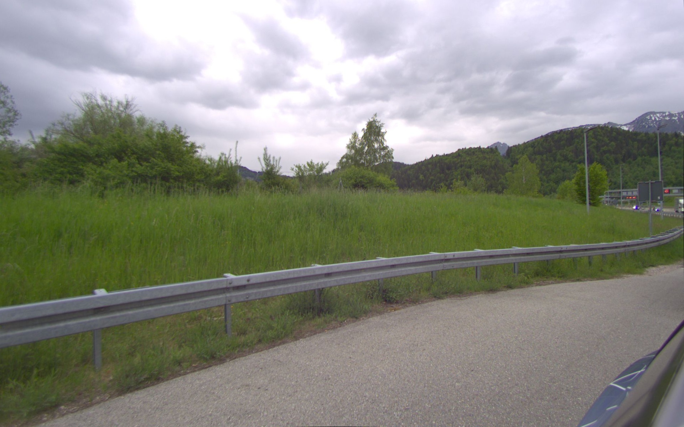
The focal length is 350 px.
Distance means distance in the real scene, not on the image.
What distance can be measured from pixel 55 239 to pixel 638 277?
12064mm

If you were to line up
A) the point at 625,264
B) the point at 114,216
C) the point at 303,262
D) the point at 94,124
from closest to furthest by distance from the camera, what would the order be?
1. the point at 114,216
2. the point at 303,262
3. the point at 625,264
4. the point at 94,124

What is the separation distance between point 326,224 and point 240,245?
8.80 ft

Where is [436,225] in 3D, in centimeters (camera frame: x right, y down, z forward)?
(316, 48, 1131)

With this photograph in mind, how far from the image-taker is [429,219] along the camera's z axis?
1233 cm

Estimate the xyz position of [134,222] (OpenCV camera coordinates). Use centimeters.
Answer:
(-389, 25, 677)

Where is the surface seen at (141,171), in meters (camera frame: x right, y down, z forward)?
(-6.55, -1.23, 11.86)

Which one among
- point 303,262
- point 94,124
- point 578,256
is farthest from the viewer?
point 94,124

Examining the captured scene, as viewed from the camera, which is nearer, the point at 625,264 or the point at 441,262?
the point at 441,262

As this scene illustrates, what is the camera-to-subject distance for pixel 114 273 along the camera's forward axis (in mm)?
5468

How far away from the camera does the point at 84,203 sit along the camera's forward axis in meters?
7.19

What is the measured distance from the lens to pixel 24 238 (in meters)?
5.62

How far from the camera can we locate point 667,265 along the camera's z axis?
10.7m

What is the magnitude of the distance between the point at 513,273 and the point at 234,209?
678cm

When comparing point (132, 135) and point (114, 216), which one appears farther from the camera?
point (132, 135)

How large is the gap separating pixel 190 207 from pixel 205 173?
6.09 meters

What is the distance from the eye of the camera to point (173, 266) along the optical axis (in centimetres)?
599

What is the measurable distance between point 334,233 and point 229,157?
857cm

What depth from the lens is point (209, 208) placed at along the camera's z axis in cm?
765

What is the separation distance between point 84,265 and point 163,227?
170cm

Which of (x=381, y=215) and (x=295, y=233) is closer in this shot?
(x=295, y=233)

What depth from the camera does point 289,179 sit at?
1719 centimetres

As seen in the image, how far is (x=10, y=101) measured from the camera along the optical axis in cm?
1229
